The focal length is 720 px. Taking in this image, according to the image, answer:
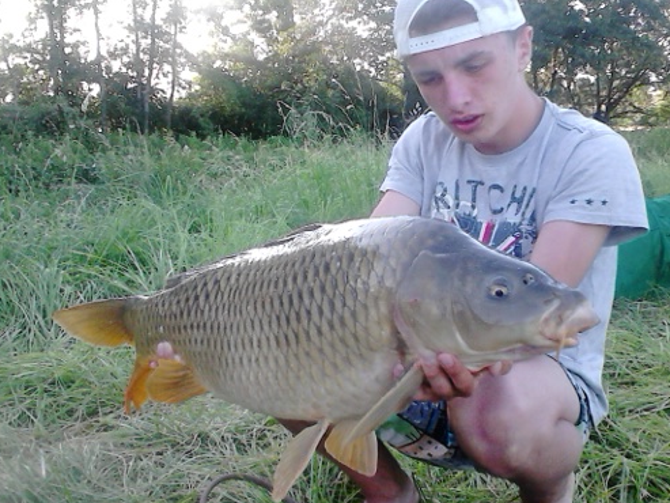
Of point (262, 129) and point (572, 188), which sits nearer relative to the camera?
point (572, 188)

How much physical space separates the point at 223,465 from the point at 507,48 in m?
1.15

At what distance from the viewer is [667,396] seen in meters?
1.94

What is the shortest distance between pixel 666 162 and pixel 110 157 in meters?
5.23

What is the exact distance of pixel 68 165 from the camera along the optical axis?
4773 mm

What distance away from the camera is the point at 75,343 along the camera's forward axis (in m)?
2.48

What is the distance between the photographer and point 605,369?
2.20m

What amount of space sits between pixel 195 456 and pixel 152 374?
58 centimetres

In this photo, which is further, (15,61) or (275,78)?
(275,78)

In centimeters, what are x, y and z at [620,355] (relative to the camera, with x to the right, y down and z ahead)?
(90, 33, 224)

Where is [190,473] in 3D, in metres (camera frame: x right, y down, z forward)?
(-0.34, 0.52, 1.72)

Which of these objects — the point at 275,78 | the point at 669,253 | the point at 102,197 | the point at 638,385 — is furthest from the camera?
the point at 275,78

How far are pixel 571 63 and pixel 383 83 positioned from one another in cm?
703

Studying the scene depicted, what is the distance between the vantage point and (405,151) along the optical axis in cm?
158

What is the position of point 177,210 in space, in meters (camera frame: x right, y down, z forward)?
(-0.76, -0.20, 3.54)

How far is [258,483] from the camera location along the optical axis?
156 cm

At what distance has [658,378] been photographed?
81.8 inches

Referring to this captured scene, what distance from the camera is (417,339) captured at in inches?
37.0

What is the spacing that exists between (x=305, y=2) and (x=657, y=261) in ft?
54.0

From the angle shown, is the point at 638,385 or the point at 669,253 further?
the point at 669,253

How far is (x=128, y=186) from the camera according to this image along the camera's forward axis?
4.12 m

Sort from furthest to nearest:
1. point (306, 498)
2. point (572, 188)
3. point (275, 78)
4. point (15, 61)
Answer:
point (275, 78), point (15, 61), point (306, 498), point (572, 188)

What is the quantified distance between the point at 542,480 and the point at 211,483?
68 cm
